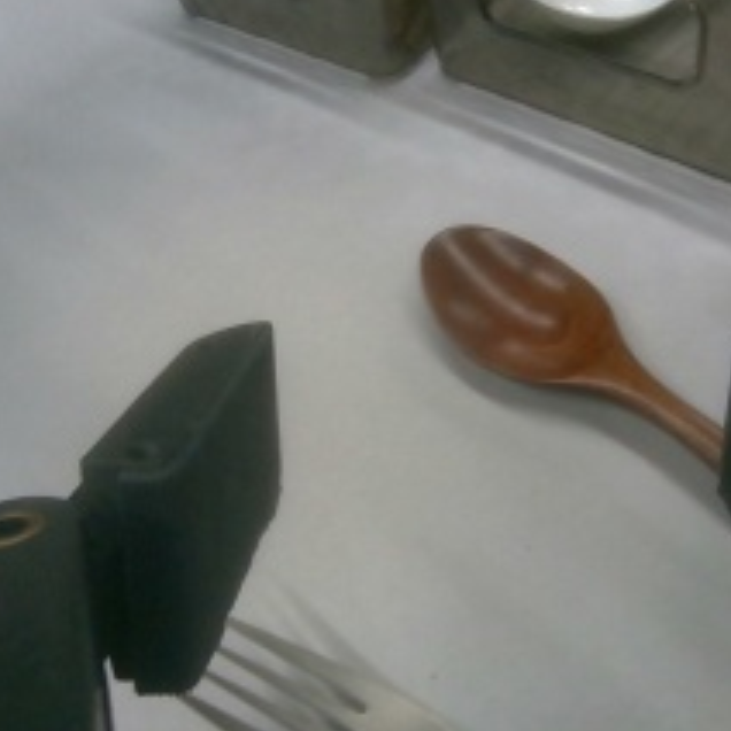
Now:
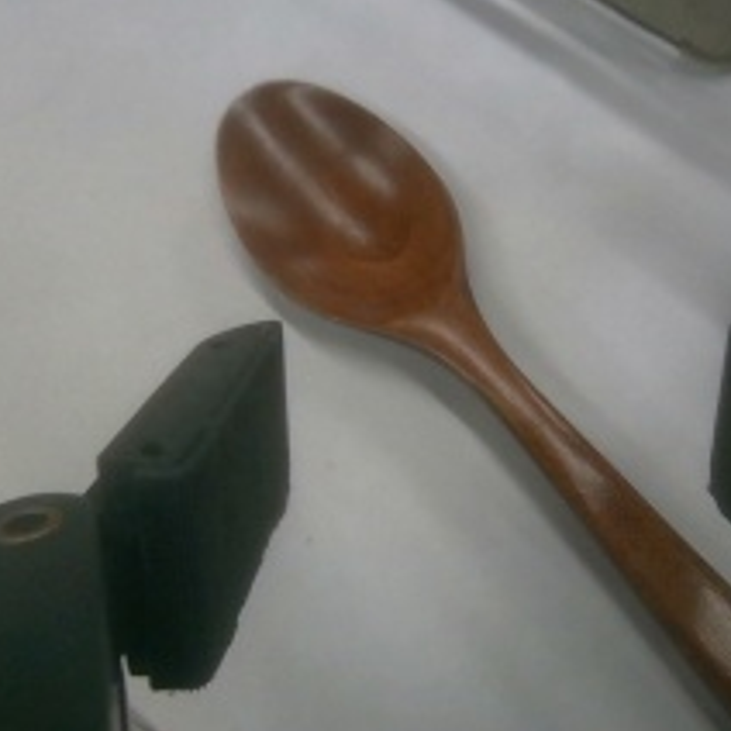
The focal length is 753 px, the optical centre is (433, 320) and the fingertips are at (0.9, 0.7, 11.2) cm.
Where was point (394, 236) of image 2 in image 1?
[562, 323]
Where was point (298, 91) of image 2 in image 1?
[480, 230]
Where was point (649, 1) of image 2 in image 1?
[716, 159]
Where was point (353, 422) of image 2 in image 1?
[547, 462]
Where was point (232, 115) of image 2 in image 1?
[436, 249]
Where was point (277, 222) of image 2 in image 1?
[480, 320]
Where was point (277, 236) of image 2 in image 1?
[481, 329]
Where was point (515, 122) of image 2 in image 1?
[632, 247]
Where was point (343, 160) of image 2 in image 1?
[528, 273]
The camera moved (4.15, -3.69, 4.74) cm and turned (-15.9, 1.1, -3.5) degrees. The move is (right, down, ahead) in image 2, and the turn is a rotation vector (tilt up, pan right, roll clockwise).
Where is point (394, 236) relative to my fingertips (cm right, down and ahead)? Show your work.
Same point in image 1: (562, 323)
Lens distortion: small
Corrected for the turn = (562, 323) rotated by (15.9, -1.1, 3.5) degrees = (558, 117)
Parallax in x = 558 - 394 = 164 px
Pixels from centre = 558 - 433 = 125 px
Depth = (focal length * move right - pixels from centre * move ahead) / parallax = (753 * 4.15 - 125 * 4.74) / 164 = (3124.95 - 592.5) / 164 = 2532.45 / 164 = 15.4 cm
Right of the camera = (x - centre x) * depth / focal length = (394 - 433) * 15.4 / 753 = -0.8 cm
Down from the camera = (y - centre y) * depth / focal length = (236 - 320) * 15.4 / 753 = -1.7 cm
From the fingertips = (right, down, depth) - fingertips = (-0.8, -1.7, 15.4) - (0.9, 0.7, 11.2) = (-1.7, -2.4, 4.2) cm
Is that point where the fingertips would close? no
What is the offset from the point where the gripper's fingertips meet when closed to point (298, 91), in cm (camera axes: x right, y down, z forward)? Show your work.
Same point in image 1: (480, 230)
Lens distortion: small
Corrected for the turn = (480, 230) rotated by (15.9, -1.1, 3.5) degrees = (481, 8)
Parallax in x = 481 - 298 = 183 px
Pixels from centre = 481 - 433 = 48 px
Depth = (focal length * move right - pixels from centre * move ahead) / parallax = (753 * 4.15 - 48 * 4.74) / 183 = (3124.95 - 227.52) / 183 = 2897.43 / 183 = 15.8 cm
Right of the camera = (x - centre x) * depth / focal length = (298 - 433) * 15.8 / 753 = -2.8 cm
Down from the camera = (y - centre y) * depth / focal length = (91 - 320) * 15.8 / 753 = -4.8 cm
From the fingertips = (right, down, depth) - fingertips = (-2.8, -4.8, 15.8) - (0.9, 0.7, 11.2) = (-3.7, -5.5, 4.6) cm
Is that point where the fingertips would close? no
